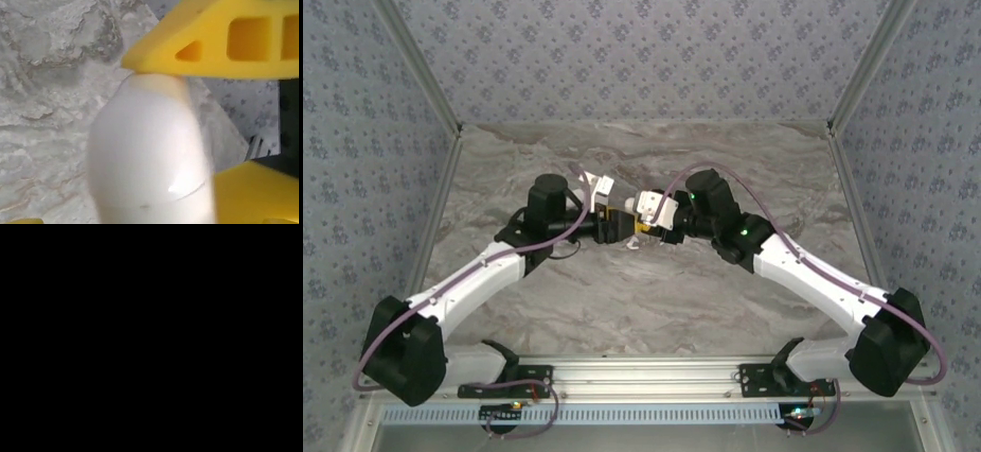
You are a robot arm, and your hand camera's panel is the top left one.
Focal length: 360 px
Is the surface at (x=290, y=88) nearer the camera than the surface at (x=181, y=82), or is it the reverse?

surface at (x=181, y=82)

which one closer to camera, the surface at (x=51, y=222) or the surface at (x=134, y=144)?

surface at (x=134, y=144)

Camera distance of the surface at (x=260, y=90)? I need it in centimetres. A rough figure will do. Just the number.

72

Who's farther from the camera here, the surface at (x=7, y=76) or the surface at (x=230, y=210)?

surface at (x=7, y=76)

If you stretched a string from the surface at (x=51, y=222) straight to the surface at (x=230, y=210), how long would it be? I need it in centimetres. A rough figure will do. Just the number.

26

If I drew a straight line from the surface at (x=260, y=90) to the surface at (x=7, y=76), how long would it be? I need it in centimetres. A rough figure will do. Just the number.

52

From the surface at (x=181, y=82), how far is the surface at (x=134, y=144)? I need it in centimetres. A rough figure will do. Just the number.

2

